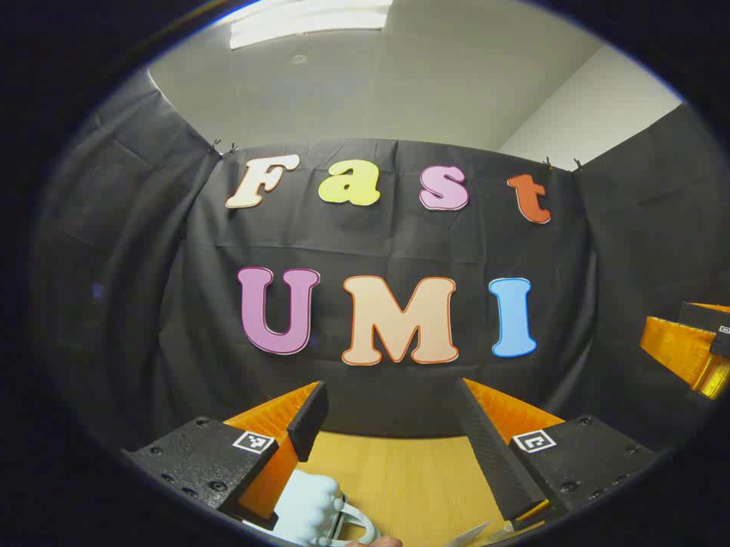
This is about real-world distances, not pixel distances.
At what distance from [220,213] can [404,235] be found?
2.381 ft

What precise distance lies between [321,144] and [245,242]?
58.7 centimetres

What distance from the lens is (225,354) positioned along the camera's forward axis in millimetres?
709

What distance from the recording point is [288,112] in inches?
75.11

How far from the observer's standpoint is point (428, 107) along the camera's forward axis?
1.77 m

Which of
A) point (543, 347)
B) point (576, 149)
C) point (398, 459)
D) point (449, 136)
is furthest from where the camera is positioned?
point (449, 136)

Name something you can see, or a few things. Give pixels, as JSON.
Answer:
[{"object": "pale scrap", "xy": [473, 534]}, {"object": "curved handle", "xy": [364, 520]}]

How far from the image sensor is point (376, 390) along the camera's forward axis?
0.64 meters

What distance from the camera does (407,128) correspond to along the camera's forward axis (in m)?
2.12

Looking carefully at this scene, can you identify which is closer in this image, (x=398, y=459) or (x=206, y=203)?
(x=398, y=459)

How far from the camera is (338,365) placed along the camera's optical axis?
26.00 inches

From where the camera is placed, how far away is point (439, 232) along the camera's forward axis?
0.74m

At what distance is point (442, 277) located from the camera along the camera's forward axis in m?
0.69

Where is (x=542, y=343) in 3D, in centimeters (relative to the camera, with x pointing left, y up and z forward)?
(-56.9, -26.1, 60.4)

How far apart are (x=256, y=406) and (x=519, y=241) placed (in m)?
1.13

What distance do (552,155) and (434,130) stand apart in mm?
1245

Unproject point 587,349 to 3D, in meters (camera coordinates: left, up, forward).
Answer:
(-0.772, -0.308, 0.545)

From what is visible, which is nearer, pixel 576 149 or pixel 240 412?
pixel 240 412
